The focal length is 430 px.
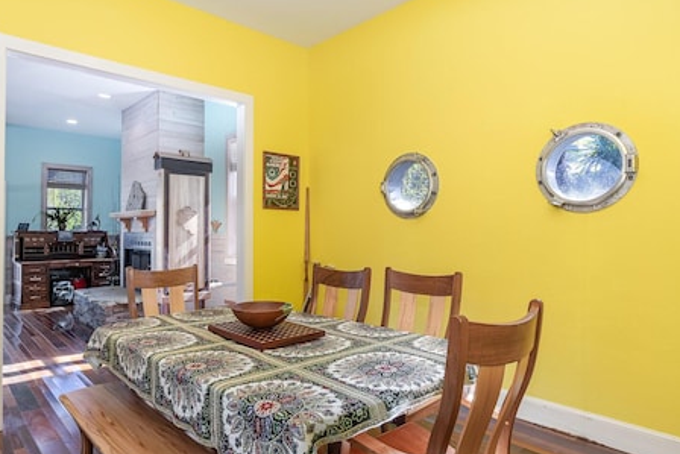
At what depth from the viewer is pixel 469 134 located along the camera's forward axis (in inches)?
113

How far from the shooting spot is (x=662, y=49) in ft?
7.36

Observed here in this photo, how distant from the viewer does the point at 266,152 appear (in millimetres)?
3631

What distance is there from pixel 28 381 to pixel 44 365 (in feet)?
1.36

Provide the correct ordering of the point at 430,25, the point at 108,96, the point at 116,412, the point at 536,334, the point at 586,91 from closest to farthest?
the point at 536,334
the point at 116,412
the point at 586,91
the point at 430,25
the point at 108,96

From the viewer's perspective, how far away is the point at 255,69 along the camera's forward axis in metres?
3.58

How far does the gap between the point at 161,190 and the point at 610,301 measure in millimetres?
4614

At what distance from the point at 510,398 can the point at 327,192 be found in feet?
9.02

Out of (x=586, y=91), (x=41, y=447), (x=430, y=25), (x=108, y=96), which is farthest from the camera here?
(x=108, y=96)

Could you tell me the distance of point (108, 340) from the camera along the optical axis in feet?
5.27

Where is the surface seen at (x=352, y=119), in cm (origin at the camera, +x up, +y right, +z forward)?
(89, 9, 359)

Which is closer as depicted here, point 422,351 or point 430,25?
point 422,351

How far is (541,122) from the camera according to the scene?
2588 millimetres

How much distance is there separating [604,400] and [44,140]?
8453 millimetres

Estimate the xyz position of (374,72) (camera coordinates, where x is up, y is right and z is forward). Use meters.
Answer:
(1.21, 0.25, 3.44)

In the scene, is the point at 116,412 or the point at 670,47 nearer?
the point at 116,412

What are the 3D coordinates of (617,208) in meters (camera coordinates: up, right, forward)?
(0.09, 1.39, 2.34)

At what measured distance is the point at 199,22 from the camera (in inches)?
126

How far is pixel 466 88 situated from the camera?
2907 mm

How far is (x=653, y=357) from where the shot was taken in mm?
2248

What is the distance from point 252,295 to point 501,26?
102 inches

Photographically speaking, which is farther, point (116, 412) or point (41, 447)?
point (41, 447)

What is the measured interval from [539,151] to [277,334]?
1862mm
